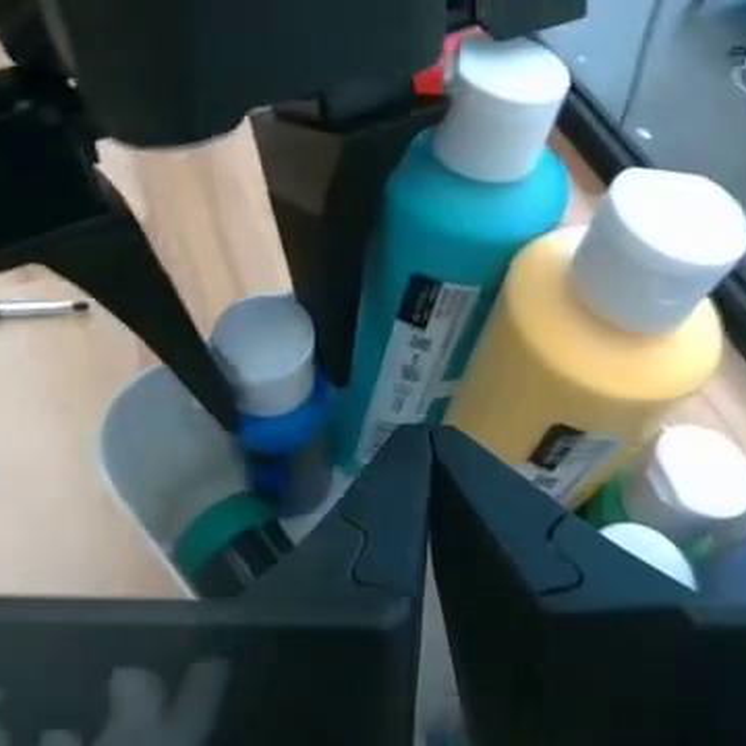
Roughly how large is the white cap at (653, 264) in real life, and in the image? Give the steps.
Physical size ≈ 3.2 cm
Edges: (622, 328), (698, 176)
Apparent size = √((698 - 622)² + (328 - 176)²) = 170 px
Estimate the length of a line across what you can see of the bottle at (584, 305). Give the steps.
Physical size ≈ 4.8 cm
Edges: (516, 257), (698, 386)
Apparent size = √((698 - 516)² + (386 - 257)²) = 223 px
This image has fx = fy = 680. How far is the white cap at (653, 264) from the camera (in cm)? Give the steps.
Distance = focal length × physical size / apparent size = 680 × 3.2 / 170 = 12.8 cm
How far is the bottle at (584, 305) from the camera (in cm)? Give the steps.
Distance = focal length × physical size / apparent size = 680 × 4.8 / 223 = 14.6 cm
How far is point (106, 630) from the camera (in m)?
0.04
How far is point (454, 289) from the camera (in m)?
0.17
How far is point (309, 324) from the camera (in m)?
0.18
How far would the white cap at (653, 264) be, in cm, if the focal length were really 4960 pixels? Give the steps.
Distance = focal length × physical size / apparent size = 4960 × 3.2 / 170 = 93.4 cm
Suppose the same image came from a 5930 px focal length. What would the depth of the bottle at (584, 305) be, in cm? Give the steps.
Distance = focal length × physical size / apparent size = 5930 × 4.8 / 223 = 127.6 cm
